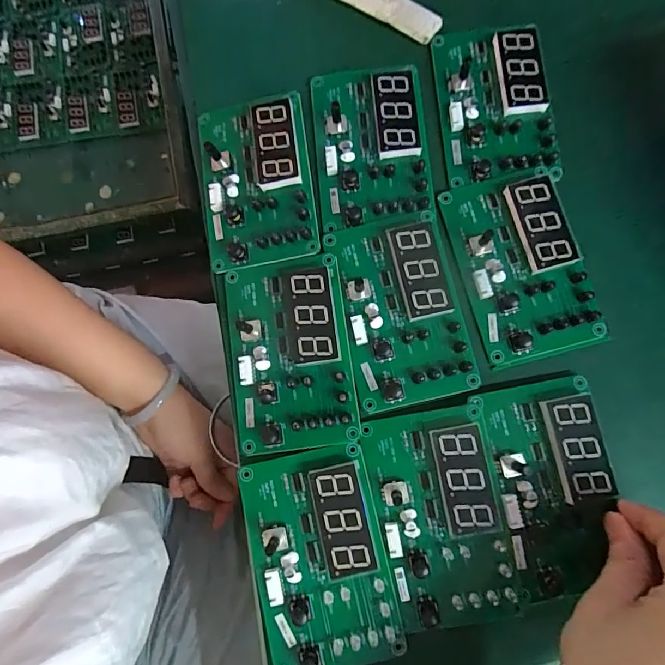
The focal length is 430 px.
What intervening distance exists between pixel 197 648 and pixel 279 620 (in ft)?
0.705

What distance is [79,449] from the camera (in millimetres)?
266

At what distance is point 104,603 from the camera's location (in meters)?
0.247

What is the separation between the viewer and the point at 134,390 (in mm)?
366

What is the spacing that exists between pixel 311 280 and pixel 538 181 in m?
0.162

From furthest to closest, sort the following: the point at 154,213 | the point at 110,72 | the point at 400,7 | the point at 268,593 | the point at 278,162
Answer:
the point at 110,72 > the point at 154,213 > the point at 400,7 > the point at 278,162 > the point at 268,593

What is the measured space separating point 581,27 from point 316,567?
43.5cm

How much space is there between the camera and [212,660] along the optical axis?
1.305ft

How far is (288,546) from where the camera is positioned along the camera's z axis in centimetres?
25.5

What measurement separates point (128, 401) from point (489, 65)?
15.27 inches

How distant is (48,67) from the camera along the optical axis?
71.5cm

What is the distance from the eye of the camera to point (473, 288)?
285mm

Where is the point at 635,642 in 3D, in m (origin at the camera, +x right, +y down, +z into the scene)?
(0.129, 0.131, 0.183)

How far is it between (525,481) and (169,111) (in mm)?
726

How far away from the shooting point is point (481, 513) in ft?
0.811

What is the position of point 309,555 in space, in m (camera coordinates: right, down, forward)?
(-0.013, 0.131, 0.255)

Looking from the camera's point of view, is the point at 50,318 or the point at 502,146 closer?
the point at 502,146

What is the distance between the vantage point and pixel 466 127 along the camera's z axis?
303 millimetres

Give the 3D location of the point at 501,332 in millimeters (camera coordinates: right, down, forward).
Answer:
(108, 0, 278)

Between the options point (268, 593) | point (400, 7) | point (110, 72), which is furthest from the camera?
point (110, 72)

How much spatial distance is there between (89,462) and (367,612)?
0.191 meters

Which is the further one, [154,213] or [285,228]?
[154,213]

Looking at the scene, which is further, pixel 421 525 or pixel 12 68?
pixel 12 68
